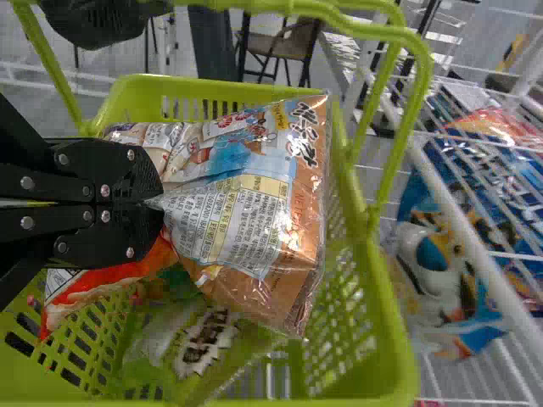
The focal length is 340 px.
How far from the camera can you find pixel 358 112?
2.570 m

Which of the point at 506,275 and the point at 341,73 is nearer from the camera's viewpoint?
the point at 506,275

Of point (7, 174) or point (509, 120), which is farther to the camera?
point (509, 120)

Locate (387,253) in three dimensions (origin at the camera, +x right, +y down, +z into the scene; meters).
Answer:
(0.170, 0.079, 0.507)

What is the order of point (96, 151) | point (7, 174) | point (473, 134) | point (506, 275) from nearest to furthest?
point (7, 174)
point (96, 151)
point (506, 275)
point (473, 134)

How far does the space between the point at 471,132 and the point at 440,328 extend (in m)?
0.259

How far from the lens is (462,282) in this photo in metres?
0.395

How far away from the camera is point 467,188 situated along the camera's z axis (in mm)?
402

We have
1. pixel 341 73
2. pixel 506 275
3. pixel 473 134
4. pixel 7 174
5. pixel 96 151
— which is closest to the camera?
pixel 7 174

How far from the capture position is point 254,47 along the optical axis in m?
2.017

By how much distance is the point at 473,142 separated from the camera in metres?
0.423

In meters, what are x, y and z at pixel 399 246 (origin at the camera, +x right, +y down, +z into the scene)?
(0.180, 0.065, 0.486)

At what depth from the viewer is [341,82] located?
3052mm

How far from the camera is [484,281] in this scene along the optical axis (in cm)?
20.6

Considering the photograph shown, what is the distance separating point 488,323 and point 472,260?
0.746 feet

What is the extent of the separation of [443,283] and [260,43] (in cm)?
198.4

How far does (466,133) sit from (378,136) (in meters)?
2.107

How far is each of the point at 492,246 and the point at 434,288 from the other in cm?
8.8

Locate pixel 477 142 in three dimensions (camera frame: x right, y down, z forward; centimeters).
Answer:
(25.8, -7.5, 42.4)

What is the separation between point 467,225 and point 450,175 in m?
0.239

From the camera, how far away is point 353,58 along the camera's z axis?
3.575 m

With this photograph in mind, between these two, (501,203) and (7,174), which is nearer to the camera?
(7,174)

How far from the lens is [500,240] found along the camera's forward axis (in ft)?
1.213
